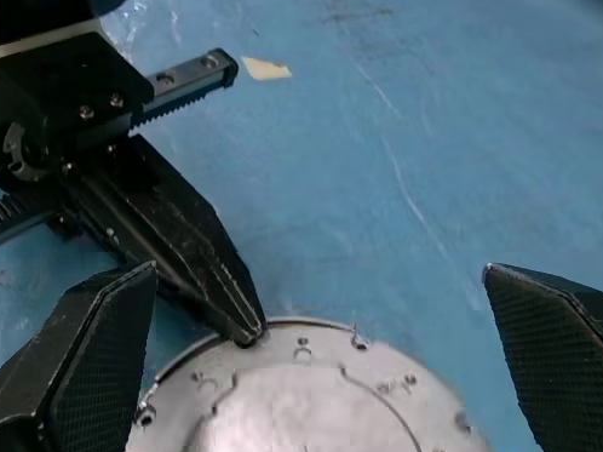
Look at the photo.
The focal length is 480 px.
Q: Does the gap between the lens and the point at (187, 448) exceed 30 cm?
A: No
